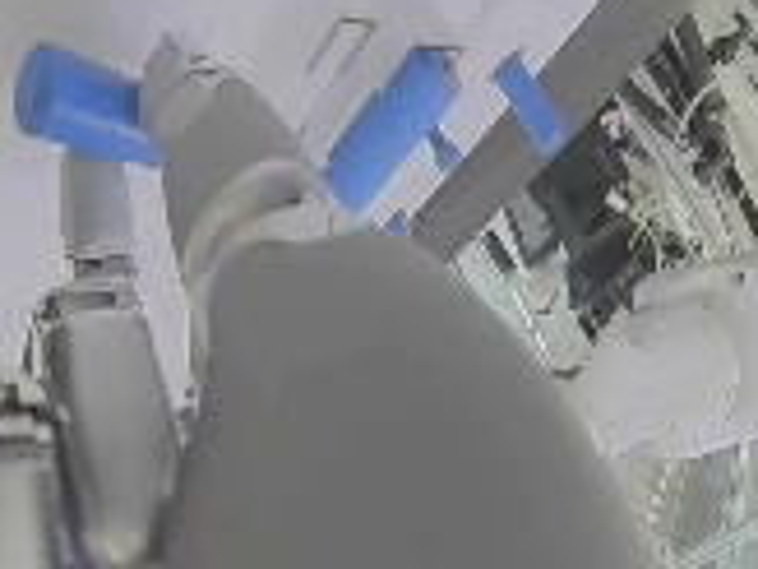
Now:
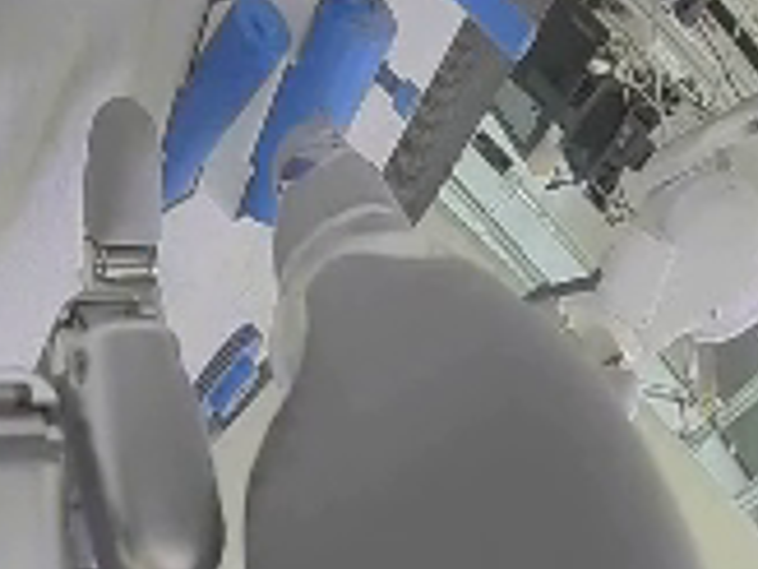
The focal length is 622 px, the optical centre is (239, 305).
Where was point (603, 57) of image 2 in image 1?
[621, 194]
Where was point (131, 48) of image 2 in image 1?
[273, 36]
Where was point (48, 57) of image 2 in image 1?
[222, 19]
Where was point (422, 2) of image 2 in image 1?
[478, 81]
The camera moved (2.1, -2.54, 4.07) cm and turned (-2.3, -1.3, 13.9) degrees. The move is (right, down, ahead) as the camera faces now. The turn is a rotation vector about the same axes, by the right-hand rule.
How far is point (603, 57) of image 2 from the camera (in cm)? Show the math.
Same point in image 1: (621, 194)
Lens distortion: too large to triangulate
Depth ~ 148.0 cm
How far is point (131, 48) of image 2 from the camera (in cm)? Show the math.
Same point in image 1: (273, 36)
Lens distortion: too large to triangulate
Depth ~ 13.0 cm
